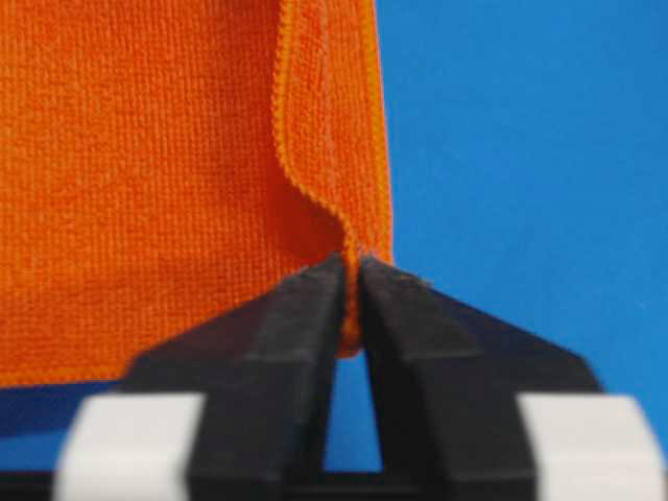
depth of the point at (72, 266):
7.0 inches.
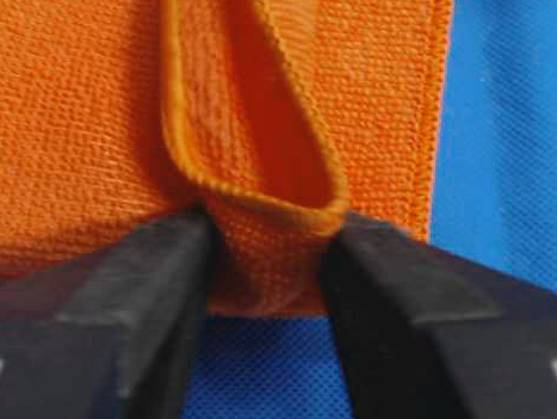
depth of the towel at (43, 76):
6.2 inches.
